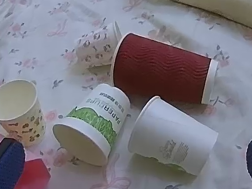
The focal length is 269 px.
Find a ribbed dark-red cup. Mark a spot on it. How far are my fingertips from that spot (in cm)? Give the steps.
Where the fingertips would meet: at (138, 136), depth ≈ 12.9 cm
Ribbed dark-red cup: at (162, 68), depth ≈ 32.6 cm
Ahead = object depth - fingertip depth = 32.6 - 12.9 = 19.7 cm
Right of the fingertips ≈ 3.1 cm
Down from the fingertips ≈ -2.9 cm
Distance = √(ahead² + right² + down²) = √(19.7² + 3.1² + (-2.9)²) = 20.2 cm
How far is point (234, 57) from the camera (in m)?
0.380
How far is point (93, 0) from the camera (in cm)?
60.6
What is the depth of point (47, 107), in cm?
38.0
